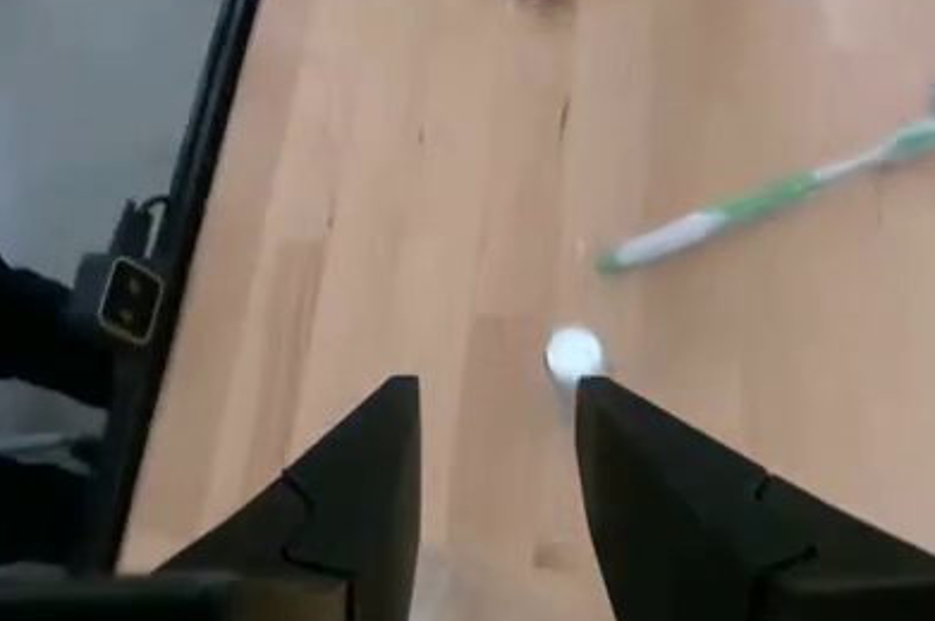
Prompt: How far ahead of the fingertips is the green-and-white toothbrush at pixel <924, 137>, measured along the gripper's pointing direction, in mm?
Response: 294 mm

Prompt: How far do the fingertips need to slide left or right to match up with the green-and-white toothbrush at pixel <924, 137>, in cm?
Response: Right 23.6 cm

